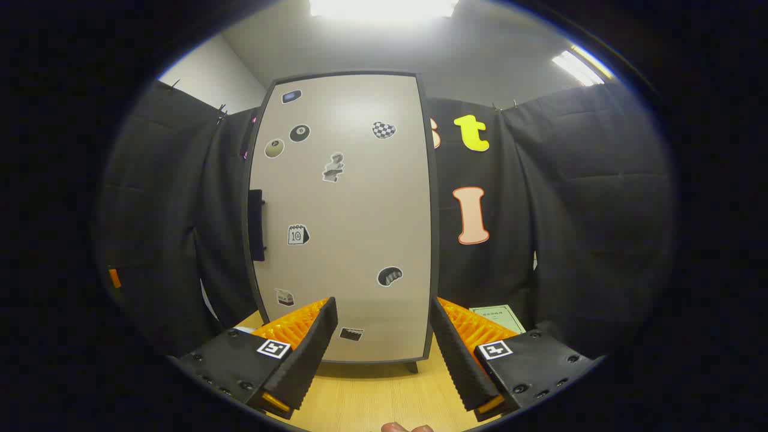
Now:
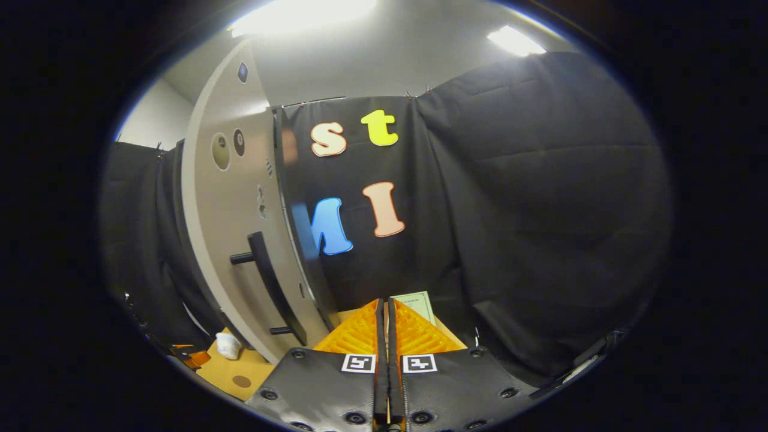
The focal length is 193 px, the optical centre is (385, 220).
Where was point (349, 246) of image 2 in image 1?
hidden
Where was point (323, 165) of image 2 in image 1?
hidden
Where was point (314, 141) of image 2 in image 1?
hidden
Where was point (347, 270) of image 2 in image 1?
hidden
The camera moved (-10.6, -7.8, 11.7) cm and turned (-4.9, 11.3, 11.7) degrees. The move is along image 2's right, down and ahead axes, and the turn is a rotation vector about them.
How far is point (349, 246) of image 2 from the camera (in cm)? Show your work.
Same point in image 1: hidden, so can't triangulate
Depth by eye ≈ 87.5 cm
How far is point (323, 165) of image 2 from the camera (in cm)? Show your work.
Same point in image 1: hidden, so can't triangulate
Depth by eye ≈ 86.8 cm
